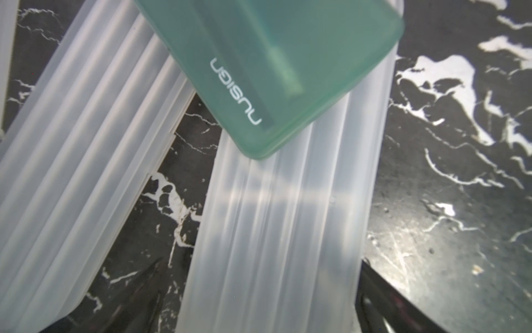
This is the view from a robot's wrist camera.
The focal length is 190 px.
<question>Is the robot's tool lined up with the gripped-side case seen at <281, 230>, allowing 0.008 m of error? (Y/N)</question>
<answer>N</answer>
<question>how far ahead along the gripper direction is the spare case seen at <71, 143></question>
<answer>Looks like 33 mm.</answer>
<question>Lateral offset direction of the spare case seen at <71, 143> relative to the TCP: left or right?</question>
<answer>Easy: left.</answer>
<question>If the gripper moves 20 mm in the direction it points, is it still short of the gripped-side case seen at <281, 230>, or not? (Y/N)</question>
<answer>N</answer>
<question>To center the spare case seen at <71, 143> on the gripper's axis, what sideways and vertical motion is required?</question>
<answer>Move 103 mm left and 50 mm up.</answer>
